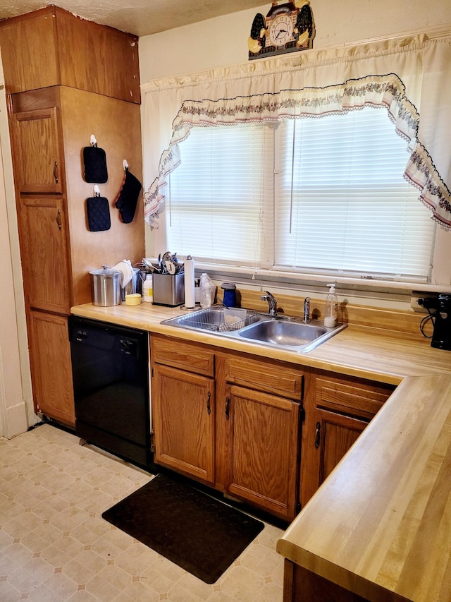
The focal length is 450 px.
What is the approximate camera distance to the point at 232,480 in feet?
7.35

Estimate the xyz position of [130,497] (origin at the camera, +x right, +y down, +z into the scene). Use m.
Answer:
(-0.51, 1.05, 2.38)

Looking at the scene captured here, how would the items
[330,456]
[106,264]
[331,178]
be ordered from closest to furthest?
[330,456] < [331,178] < [106,264]

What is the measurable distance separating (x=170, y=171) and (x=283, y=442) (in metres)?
1.77

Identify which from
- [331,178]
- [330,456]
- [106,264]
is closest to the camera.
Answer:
[330,456]

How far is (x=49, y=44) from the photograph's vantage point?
8.08ft

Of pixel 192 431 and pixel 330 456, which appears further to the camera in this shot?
pixel 192 431

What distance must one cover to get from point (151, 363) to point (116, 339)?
0.26 m

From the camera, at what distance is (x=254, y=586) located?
1841 millimetres

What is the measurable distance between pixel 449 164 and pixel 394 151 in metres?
0.27

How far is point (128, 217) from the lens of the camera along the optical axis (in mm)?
2990

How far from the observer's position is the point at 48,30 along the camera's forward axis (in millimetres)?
2447

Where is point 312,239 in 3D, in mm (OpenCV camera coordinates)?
(480, -338, 2461)

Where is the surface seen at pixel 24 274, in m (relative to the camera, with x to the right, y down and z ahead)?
(-1.32, -0.17, 2.94)

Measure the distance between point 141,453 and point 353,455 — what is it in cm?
170

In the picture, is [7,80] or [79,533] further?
[7,80]

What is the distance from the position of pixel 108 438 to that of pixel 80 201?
144cm

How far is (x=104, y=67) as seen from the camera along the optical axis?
106 inches

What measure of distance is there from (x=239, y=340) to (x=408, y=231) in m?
0.97

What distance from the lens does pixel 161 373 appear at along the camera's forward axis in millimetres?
2412

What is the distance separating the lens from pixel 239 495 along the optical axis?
2219 millimetres

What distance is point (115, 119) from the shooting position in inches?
111
